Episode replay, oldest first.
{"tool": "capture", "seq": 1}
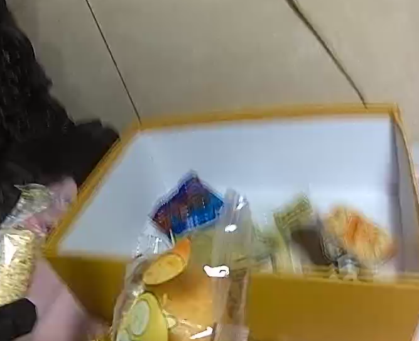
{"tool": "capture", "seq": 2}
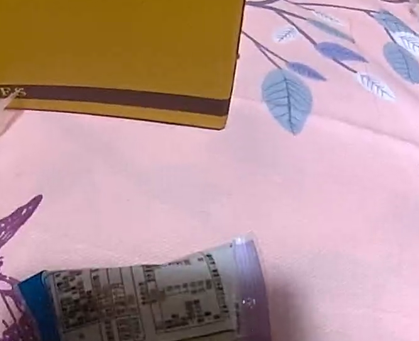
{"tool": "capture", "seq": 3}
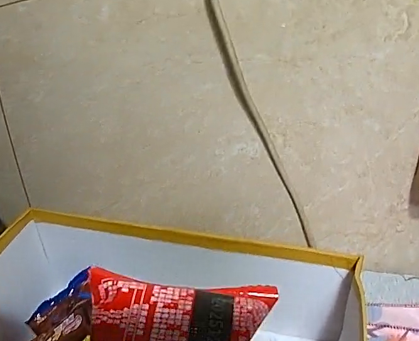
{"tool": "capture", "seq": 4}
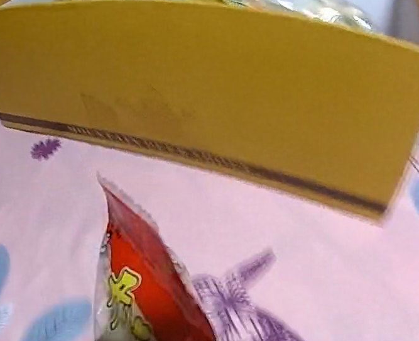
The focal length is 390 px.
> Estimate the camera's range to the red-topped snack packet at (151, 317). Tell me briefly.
Close to 0.078 m.
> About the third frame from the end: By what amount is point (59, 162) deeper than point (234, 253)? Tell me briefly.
Looks like 0.035 m.
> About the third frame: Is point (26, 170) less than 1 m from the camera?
yes
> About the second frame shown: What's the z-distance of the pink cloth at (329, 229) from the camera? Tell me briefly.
The depth is 0.146 m.
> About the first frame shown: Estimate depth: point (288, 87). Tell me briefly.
Roughly 0.526 m.
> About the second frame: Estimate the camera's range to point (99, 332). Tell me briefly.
I'd estimate 0.096 m.
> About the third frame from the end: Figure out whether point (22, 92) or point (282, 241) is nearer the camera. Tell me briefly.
Pretty sure it's point (282, 241).
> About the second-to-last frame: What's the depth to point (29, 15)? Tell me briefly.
Approximately 0.355 m.
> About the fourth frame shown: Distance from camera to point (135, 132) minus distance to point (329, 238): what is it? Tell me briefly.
It's 0.037 m deeper.
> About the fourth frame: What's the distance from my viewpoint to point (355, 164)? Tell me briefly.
The depth is 0.208 m.
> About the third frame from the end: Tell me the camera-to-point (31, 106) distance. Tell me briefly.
Looks like 0.169 m.
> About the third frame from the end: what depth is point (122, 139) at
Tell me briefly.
Point (122, 139) sits about 0.165 m away.
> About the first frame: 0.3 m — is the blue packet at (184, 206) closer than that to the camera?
no
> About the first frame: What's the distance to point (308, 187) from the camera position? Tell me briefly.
Close to 0.473 m.
